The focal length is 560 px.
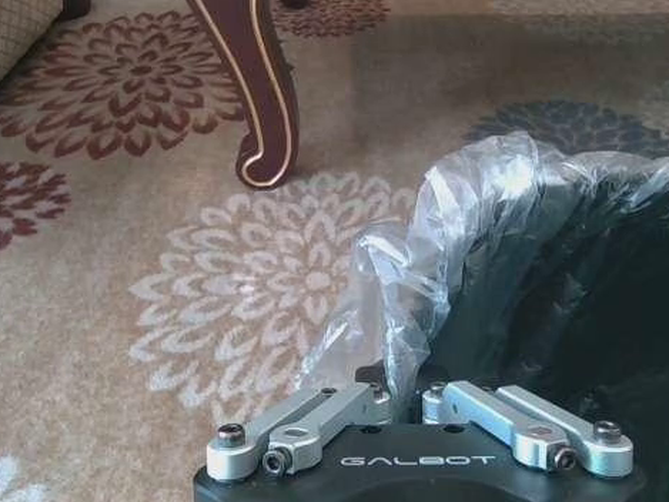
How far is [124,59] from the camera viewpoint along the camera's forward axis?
1171 mm

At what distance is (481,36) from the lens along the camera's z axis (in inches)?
47.92

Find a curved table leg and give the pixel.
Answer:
(233,33)

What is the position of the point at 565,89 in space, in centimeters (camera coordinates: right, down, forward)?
(44.2, -30.9, 104.3)

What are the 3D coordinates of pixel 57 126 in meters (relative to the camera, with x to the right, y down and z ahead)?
(-0.476, -0.216, 0.998)

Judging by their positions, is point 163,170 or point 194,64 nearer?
point 163,170

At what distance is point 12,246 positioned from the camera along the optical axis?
0.783 metres

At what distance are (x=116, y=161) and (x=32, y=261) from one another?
0.227 metres

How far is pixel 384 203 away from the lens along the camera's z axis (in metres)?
0.820

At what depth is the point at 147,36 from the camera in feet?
4.093

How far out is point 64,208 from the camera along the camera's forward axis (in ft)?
2.746

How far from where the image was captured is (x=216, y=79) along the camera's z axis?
1.103 m

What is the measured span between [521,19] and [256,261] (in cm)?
93.6

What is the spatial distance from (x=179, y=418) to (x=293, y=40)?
891mm

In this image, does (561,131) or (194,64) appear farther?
(194,64)

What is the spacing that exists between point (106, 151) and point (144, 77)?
24.9 cm

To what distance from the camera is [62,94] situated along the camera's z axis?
107.4cm

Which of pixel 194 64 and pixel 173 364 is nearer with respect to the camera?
pixel 173 364

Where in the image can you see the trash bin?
(654, 327)
